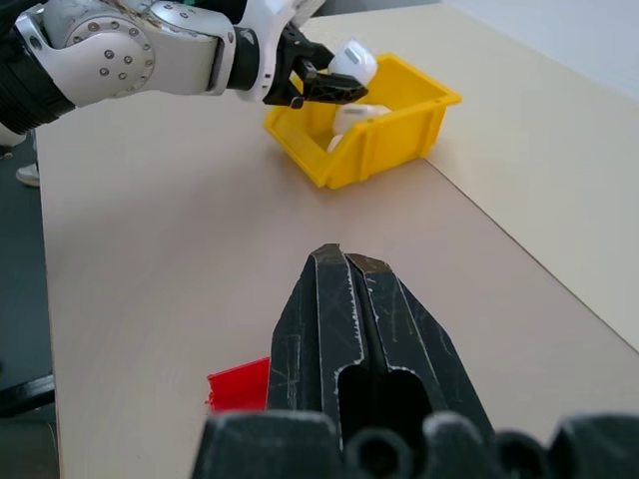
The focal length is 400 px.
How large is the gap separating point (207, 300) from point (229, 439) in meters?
0.272

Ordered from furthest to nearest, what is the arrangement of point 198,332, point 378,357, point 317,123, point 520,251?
point 317,123, point 520,251, point 198,332, point 378,357

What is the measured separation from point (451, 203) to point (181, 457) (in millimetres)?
329

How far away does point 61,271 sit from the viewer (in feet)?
1.029

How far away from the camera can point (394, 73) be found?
46.2 cm

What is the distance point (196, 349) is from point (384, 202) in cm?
22.8

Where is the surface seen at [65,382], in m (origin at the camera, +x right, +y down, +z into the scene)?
(-0.164, 0.095, 0.255)

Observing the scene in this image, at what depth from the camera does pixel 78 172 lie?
39.7 cm

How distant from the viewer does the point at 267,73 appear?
1.034ft

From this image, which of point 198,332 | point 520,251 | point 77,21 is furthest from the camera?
point 520,251

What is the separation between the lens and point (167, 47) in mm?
268

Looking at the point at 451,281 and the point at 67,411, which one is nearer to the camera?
the point at 67,411

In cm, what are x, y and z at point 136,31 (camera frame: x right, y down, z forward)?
(-11.5, -13.3, 25.1)

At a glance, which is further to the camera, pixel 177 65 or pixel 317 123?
pixel 317 123

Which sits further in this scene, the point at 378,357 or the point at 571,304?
the point at 571,304

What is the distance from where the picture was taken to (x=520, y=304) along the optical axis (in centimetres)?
32.8

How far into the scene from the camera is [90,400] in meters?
0.249

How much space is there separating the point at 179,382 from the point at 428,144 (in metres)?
0.352

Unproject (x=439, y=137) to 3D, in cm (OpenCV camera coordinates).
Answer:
(15.5, -12.6, 49.0)

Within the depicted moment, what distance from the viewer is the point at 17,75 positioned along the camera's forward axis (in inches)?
9.36

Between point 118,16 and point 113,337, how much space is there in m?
0.214

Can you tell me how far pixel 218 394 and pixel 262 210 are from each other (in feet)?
0.588

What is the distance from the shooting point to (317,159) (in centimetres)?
38.1
